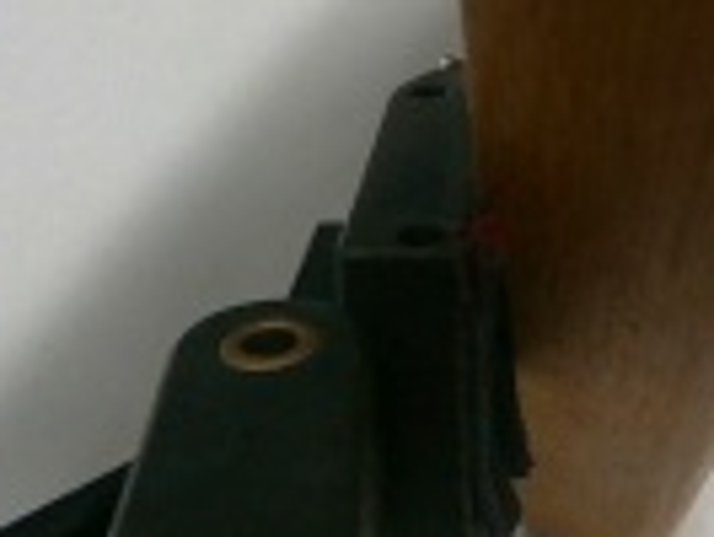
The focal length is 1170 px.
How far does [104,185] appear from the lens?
8.24 inches

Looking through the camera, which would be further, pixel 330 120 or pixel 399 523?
pixel 330 120

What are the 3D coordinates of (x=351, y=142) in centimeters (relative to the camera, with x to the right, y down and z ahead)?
(0.0, -2.3, 21.6)

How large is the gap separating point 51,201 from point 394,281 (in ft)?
0.46

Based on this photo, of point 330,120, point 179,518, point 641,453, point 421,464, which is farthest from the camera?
point 330,120

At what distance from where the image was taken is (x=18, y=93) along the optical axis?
220 millimetres

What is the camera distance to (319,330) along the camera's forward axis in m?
0.07

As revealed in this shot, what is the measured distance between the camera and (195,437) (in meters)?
0.07

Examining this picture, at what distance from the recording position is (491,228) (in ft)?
0.28

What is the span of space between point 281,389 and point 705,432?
0.164 ft

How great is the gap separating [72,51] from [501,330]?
0.516ft

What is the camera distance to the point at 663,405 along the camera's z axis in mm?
98

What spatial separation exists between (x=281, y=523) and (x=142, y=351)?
0.13 meters

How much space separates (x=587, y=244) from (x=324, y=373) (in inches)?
0.86

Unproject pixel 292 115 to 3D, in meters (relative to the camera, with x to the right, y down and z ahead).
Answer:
(-0.011, -0.029, 0.219)

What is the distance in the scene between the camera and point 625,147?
2.75 inches

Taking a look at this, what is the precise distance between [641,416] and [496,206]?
28mm

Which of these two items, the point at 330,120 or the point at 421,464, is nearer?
the point at 421,464

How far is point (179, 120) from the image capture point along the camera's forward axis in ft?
0.71

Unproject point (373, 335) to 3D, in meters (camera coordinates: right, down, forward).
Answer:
(0.001, 0.004, 0.078)

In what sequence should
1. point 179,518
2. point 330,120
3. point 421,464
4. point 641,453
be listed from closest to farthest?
point 179,518 → point 421,464 → point 641,453 → point 330,120

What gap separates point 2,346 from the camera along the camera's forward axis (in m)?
0.19

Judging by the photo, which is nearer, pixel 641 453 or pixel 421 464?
pixel 421 464
